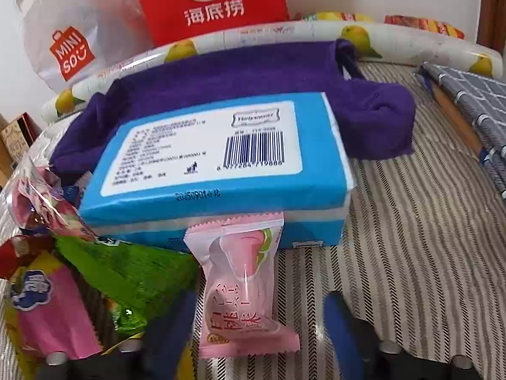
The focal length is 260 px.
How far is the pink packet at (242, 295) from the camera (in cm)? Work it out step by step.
Physical size ≈ 6.9 cm
Endpoints: (232, 216), (250, 355)
Size in pixels = √((250 − 232)² + (355 − 216)²) = 140 px
Distance = focal length × physical size / size in pixels = 260 × 6.9 / 140 = 12.8 cm
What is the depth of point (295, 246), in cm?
15.8
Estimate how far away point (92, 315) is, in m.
0.150
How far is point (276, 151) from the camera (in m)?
0.126
